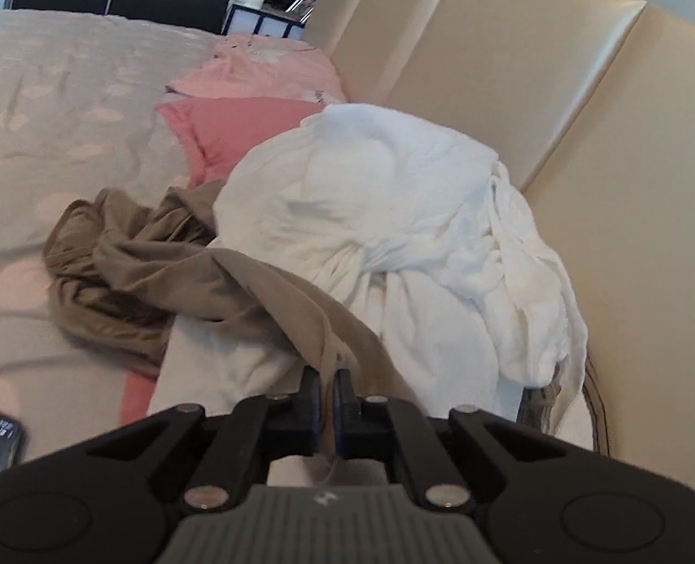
Relative to the camera, point (136,197) is deeper than point (653,347) by 13 cm.
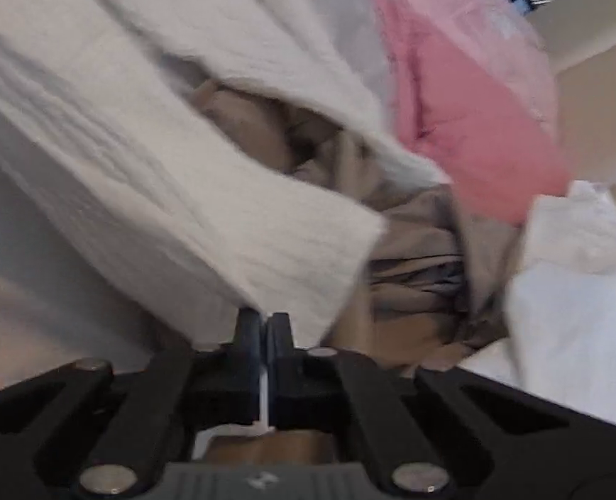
Relative to the camera, point (215,108) is deeper than point (2,453) by 22 cm.
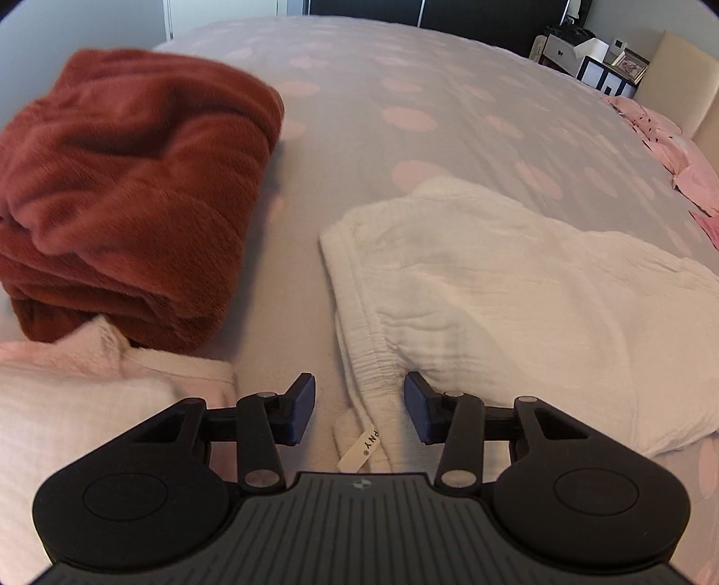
Relative to the camera, point (587,177) is deeper than point (189,219) by 28 cm.
